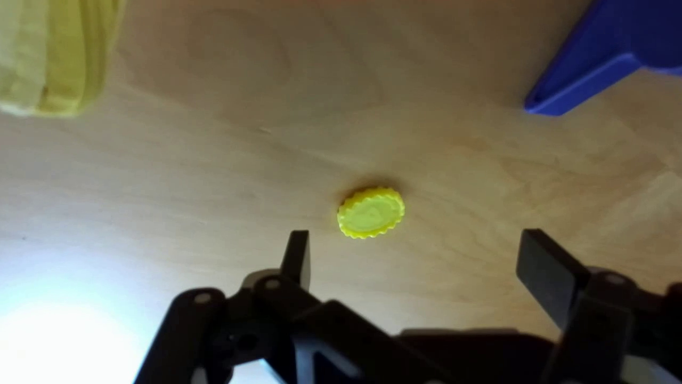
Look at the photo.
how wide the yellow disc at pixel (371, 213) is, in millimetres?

32 mm, roughly.

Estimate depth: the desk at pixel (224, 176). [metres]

Roughly 0.146 m.

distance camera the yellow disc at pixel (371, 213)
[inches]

7.0 in from the camera.

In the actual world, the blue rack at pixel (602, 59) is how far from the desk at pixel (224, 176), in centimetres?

approx 13.5 cm

